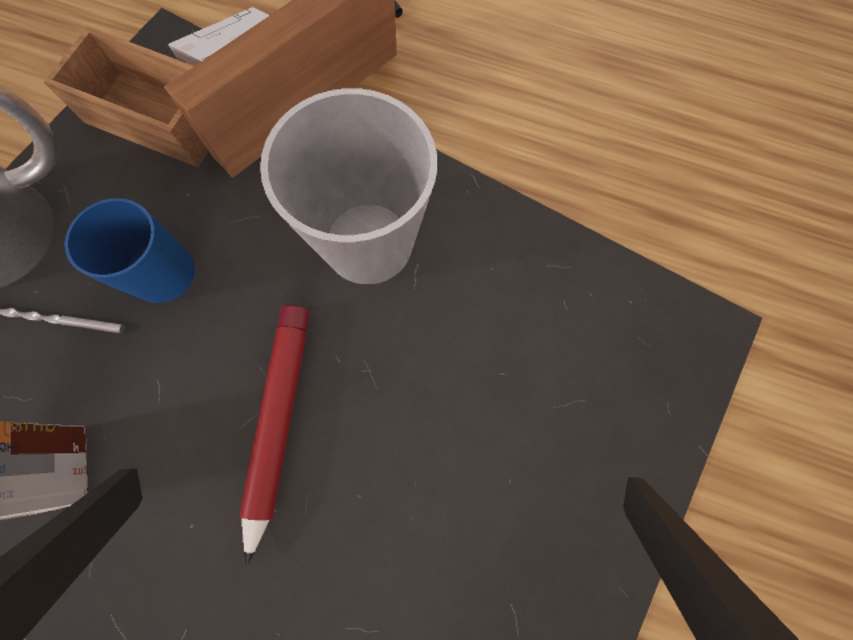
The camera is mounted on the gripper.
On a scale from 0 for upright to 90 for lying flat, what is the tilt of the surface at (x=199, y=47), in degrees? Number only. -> 69
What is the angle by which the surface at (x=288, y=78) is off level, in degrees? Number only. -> 90
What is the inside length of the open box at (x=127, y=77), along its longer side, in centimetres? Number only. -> 7
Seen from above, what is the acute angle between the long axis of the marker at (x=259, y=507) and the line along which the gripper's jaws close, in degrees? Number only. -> 85
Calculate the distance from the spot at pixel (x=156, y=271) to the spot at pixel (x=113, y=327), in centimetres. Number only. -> 5
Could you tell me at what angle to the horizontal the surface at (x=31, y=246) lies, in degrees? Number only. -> 90
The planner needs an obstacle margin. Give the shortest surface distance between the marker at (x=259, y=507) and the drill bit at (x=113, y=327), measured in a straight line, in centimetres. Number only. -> 9
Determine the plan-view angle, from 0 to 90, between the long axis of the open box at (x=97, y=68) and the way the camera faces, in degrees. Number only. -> 72
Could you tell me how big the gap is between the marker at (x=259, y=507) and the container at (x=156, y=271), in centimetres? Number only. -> 6
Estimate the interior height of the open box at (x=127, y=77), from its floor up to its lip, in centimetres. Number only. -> 3
